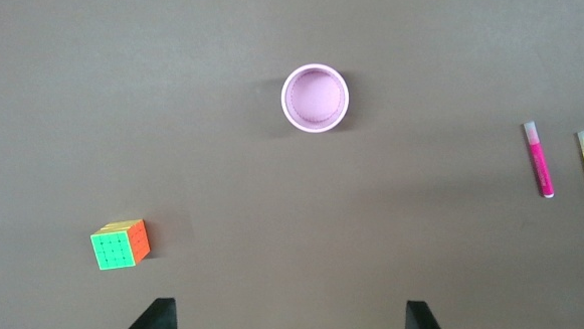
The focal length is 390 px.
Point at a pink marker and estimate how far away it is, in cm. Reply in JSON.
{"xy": [546, 184], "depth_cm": 62.9}
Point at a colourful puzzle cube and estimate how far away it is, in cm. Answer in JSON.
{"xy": [122, 244], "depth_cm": 60.9}
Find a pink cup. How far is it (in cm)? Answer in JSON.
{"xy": [316, 91], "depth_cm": 60.2}
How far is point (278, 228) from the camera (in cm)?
66.0
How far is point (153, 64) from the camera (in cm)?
60.3
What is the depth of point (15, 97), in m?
0.616
